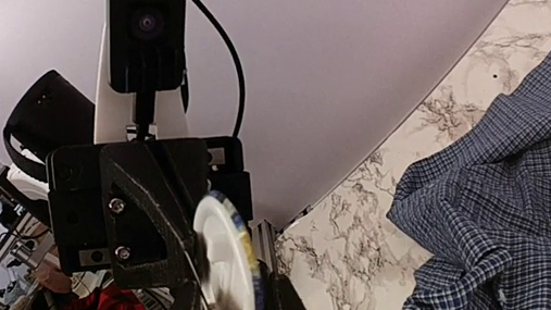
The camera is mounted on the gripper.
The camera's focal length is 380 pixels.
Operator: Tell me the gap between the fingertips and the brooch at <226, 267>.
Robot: 1.8 centimetres
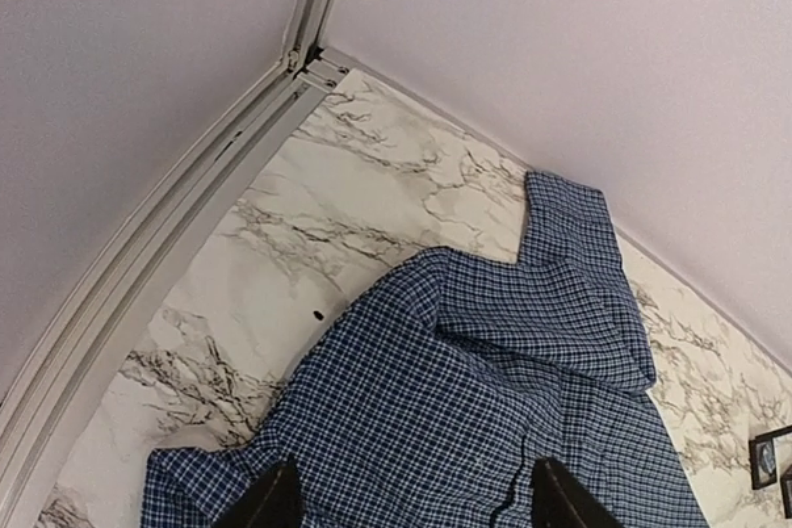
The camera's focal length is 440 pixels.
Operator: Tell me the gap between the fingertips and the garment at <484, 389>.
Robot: 19.5 centimetres
